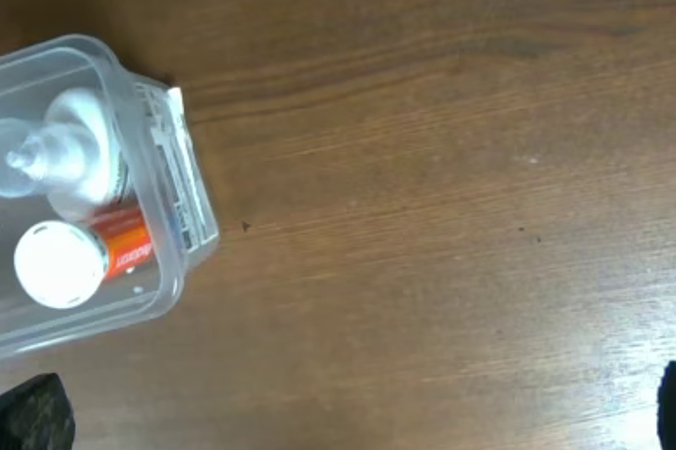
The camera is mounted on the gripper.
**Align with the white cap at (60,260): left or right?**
Left.

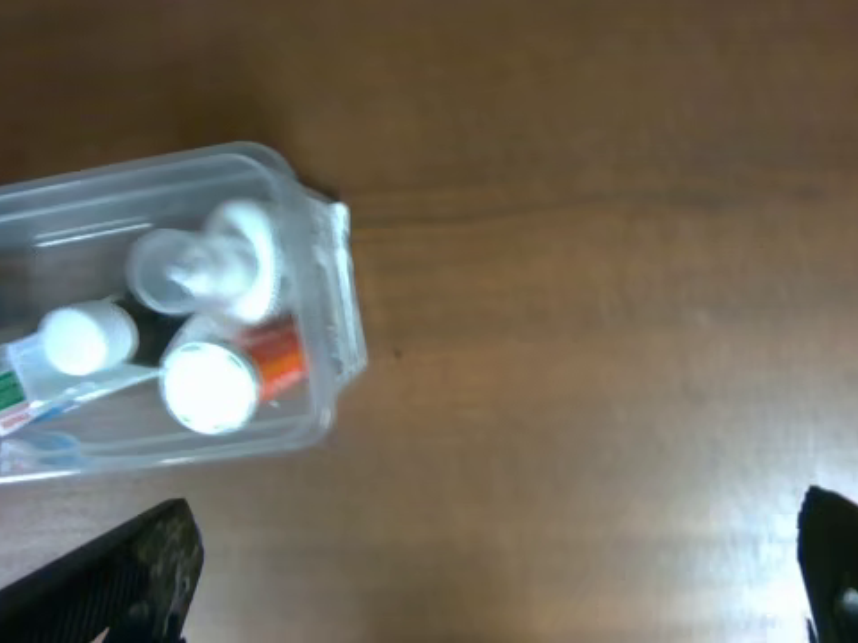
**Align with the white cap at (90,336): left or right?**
Left.

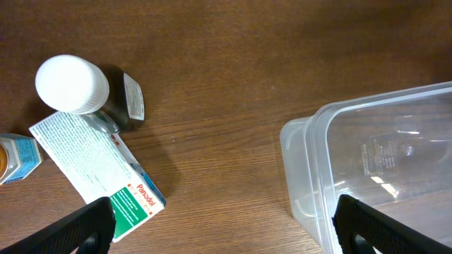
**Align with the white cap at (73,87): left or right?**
Left.

